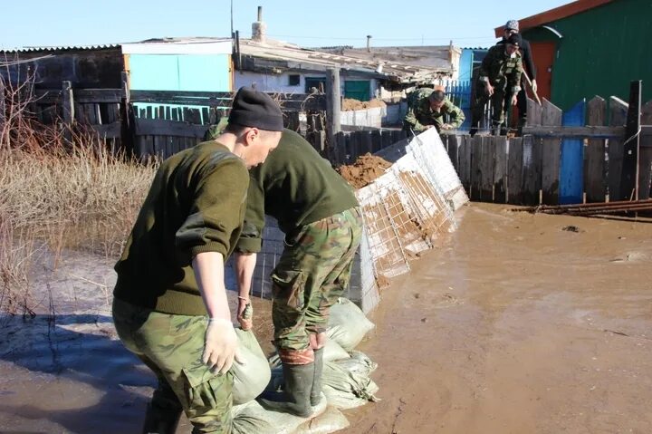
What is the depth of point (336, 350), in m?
3.896
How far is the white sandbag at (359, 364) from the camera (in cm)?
387.7
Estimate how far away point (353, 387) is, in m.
3.605
